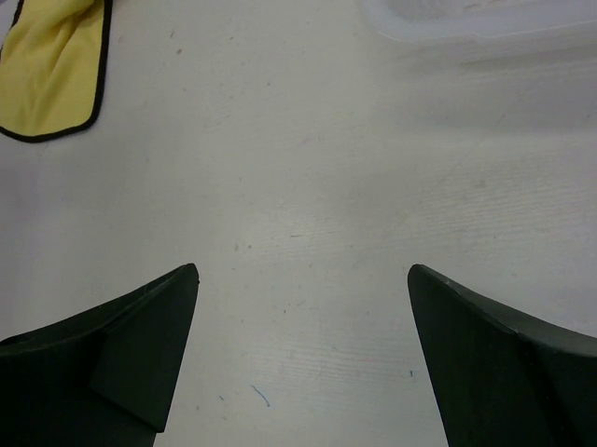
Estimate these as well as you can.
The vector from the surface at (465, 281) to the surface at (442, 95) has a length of 139mm.
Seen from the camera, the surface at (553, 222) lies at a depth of 236mm.
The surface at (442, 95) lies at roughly 273mm from the camera.
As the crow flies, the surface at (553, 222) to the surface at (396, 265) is 107mm.
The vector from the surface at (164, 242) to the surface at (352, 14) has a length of 285mm.
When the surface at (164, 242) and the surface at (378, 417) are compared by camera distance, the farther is the surface at (164, 242).
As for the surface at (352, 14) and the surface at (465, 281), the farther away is the surface at (352, 14).
